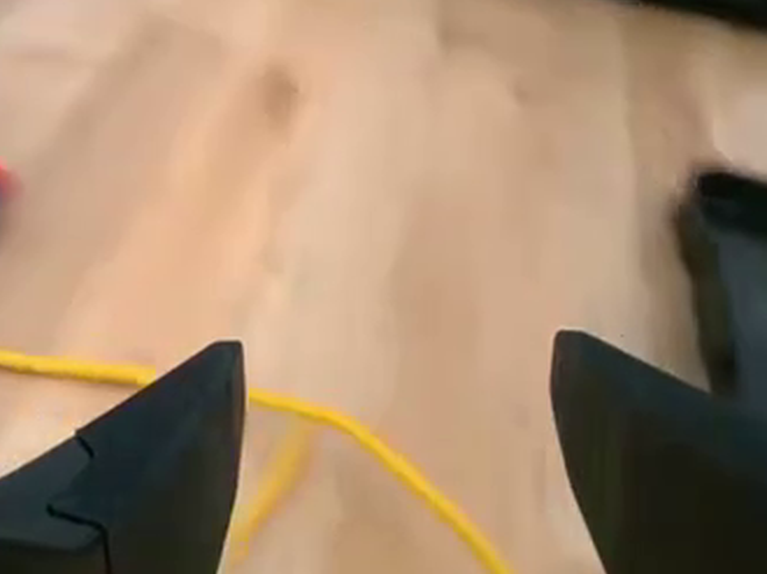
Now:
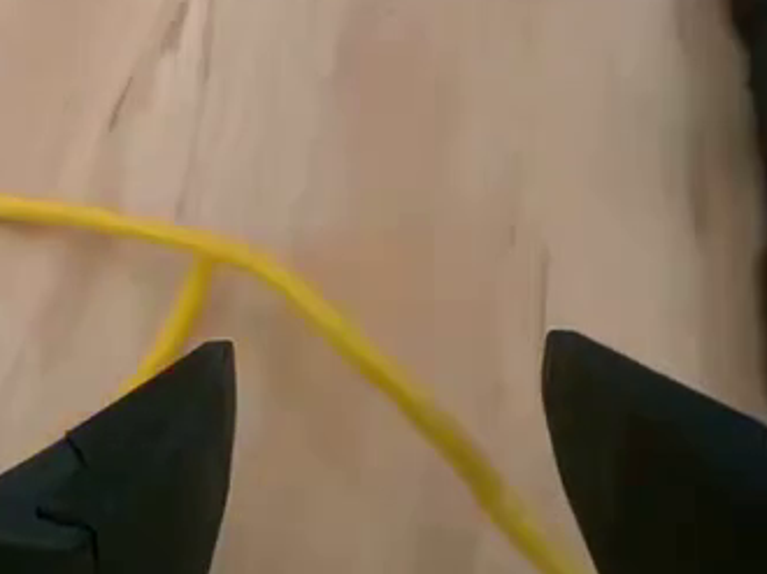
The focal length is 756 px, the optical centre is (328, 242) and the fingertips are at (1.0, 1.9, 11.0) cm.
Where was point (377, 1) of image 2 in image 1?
[422, 238]
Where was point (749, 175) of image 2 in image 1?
[698, 380]
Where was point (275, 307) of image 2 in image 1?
[353, 451]
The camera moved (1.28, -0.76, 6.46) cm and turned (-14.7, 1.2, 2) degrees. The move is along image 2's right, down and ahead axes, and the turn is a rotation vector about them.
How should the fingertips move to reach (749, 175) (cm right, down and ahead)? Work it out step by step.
Match in image 1: (698, 380)
Lens distortion: small
Corrected for the turn = (698, 380) rotated by (14.7, -1.2, -2) degrees = (676, 172)
Parallax in x = 676 - 749 = -73 px
Pixels from centre = 676 - 328 = 348 px
Depth = (focal length · move right - pixels from centre · move ahead) / parallax = (756 · 1.28 - 348 · 6.46) / (-73) = (967.68 - 2248.08) / (-73) = -1280.4 / (-73) = 17.5 cm
Right of the camera = (x - centre x) · depth / focal length = (749 - 328) · 17.5 / 756 = 9.7 cm
Down from the camera = (y - centre y) · depth / focal length = (175 - 242) · 17.5 / 756 = -1.6 cm
Offset = (right, down, depth) - fingertips = (9.7, -1.6, 17.5) - (1.0, 1.9, 11.0) = (8.7, -3.5, 6.5) cm
Would the fingertips close on that exact spot? no
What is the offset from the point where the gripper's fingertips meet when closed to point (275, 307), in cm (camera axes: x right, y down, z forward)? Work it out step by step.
Match in image 1: (353, 451)
Lens distortion: small
Corrected for the turn = (353, 451) rotated by (14.7, -1.2, -2) degrees = (340, 251)
Parallax in x = 340 - 275 = 65 px
Pixels from centre = 340 - 328 = 12 px
Depth = (focal length · move right - pixels from centre · move ahead) / parallax = (756 · 1.28 - 12 · 6.46) / 65 = (967.68 - 77.52) / 65 = 890.16 / 65 = 13.7 cm
Right of the camera = (x - centre x) · depth / focal length = (275 - 328) · 13.7 / 756 = -1.0 cm
Down from the camera = (y - centre y) · depth / focal length = (307 - 242) · 13.7 / 756 = 1.2 cm
Offset = (right, down, depth) - fingertips = (-1.0, 1.2, 13.7) - (1.0, 1.9, 11.0) = (-2.0, -0.7, 2.7) cm
Would the fingertips close on that exact spot? no
